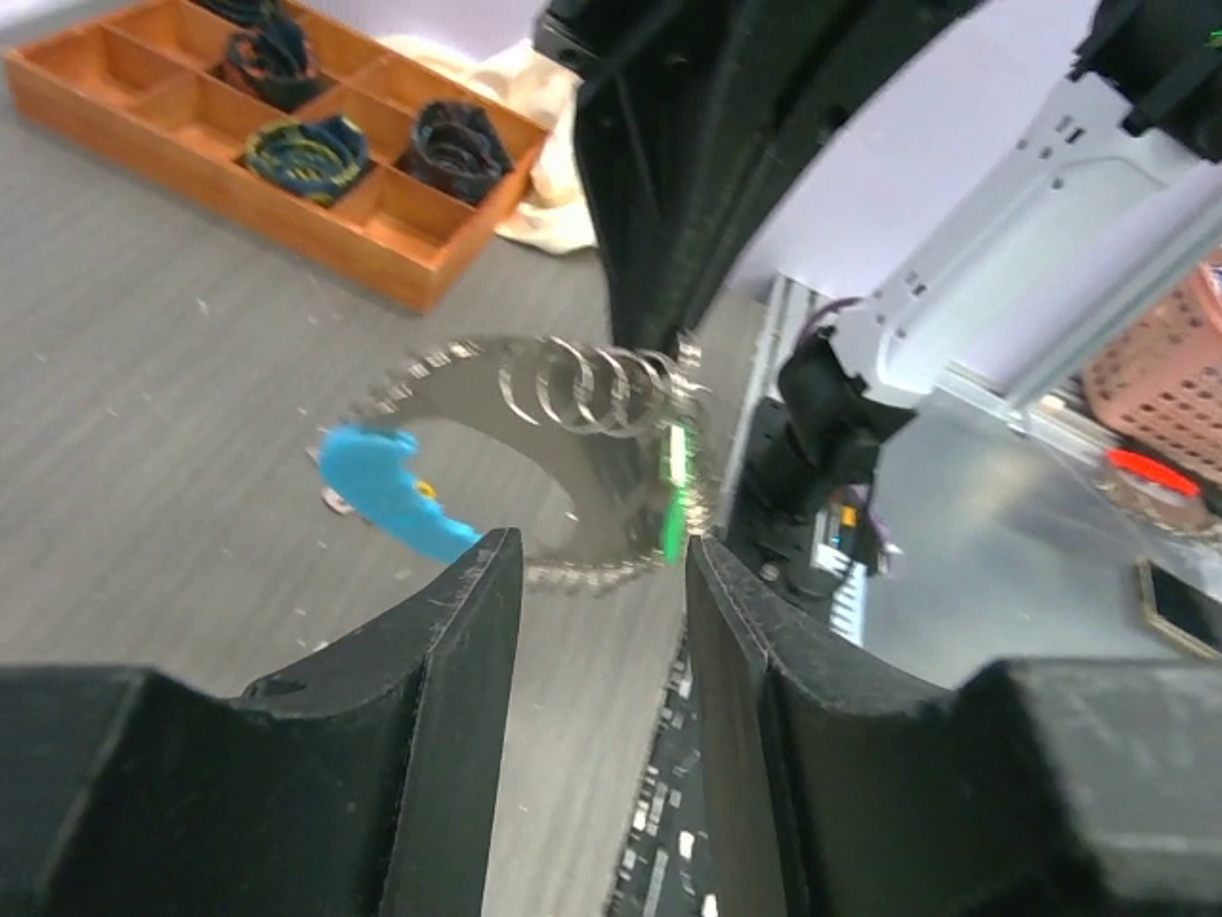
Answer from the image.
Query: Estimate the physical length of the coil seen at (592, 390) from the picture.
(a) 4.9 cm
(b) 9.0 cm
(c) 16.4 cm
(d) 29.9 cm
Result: a
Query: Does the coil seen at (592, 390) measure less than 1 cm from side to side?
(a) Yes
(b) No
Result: b
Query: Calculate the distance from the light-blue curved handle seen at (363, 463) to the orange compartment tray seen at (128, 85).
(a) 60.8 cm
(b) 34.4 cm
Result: a
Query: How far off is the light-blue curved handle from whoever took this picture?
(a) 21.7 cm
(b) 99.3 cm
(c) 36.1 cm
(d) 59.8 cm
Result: a
